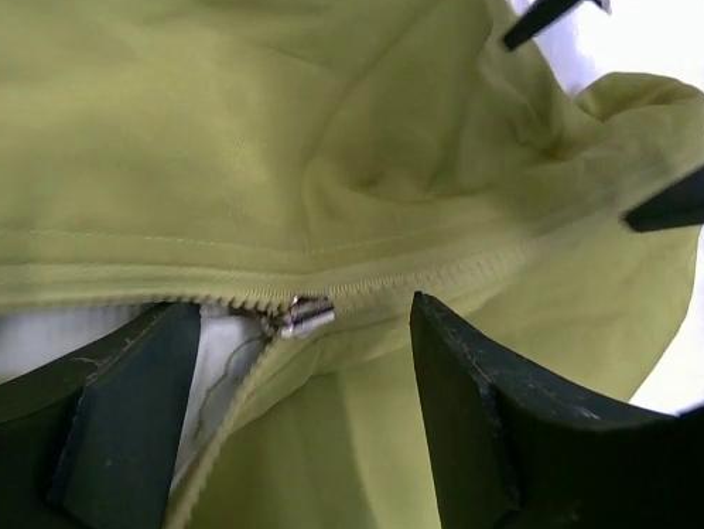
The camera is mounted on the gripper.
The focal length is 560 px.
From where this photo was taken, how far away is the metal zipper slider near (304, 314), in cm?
14.8 cm
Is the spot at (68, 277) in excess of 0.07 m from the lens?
yes
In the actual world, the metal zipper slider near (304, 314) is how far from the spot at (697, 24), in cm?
54.2 cm
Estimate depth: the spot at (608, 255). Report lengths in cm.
24.8 cm
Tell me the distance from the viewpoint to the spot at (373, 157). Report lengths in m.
0.176 m
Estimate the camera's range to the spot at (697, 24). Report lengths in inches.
20.0 in
